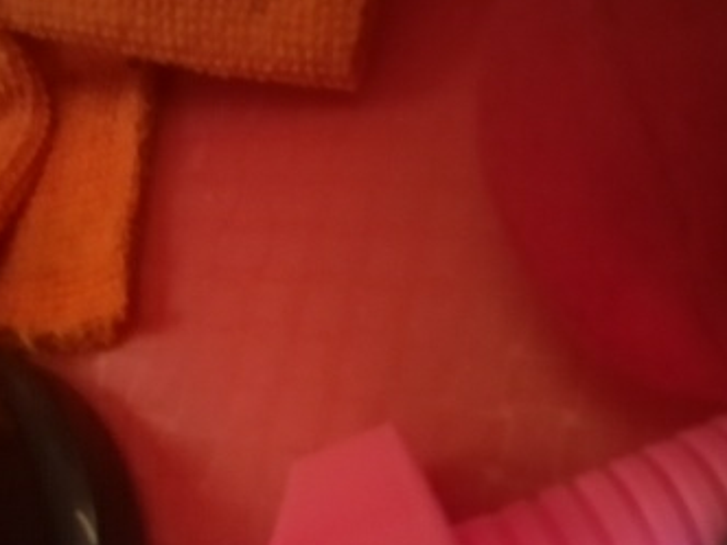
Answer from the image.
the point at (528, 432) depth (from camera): 3in.
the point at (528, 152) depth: 3in.
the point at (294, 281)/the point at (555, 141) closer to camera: The point at (555, 141).
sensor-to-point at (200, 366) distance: 4in.
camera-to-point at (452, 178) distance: 4in.
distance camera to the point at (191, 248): 4in.
